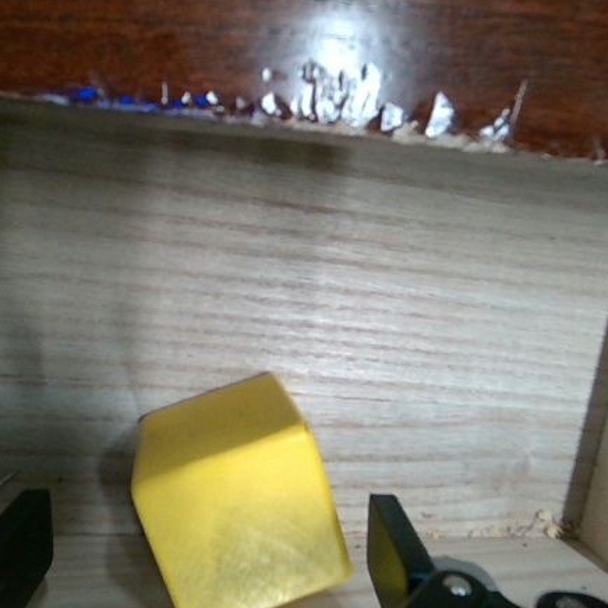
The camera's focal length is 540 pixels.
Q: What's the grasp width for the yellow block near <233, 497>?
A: about 4.8 cm
